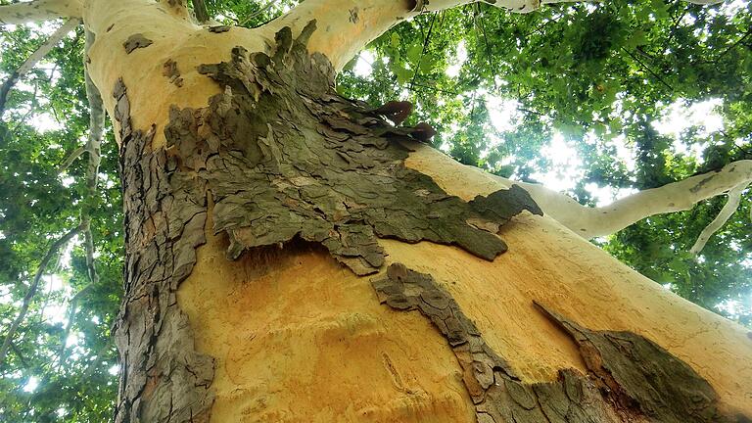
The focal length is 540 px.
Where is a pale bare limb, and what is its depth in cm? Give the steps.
Position in the image: (638, 201)
Opposite edges: (548, 214), (750, 181)
Span in pixels = sqrt((750 - 548)^2 + (214 - 181)^2) = 205 px
Real span ≈ 100.0 cm
Depth = focal length * real span / span in pixels = 540 * 100.0 / 205 = 263.4 cm
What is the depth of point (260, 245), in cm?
131.5
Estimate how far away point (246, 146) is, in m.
1.609
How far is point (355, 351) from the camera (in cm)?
116.4
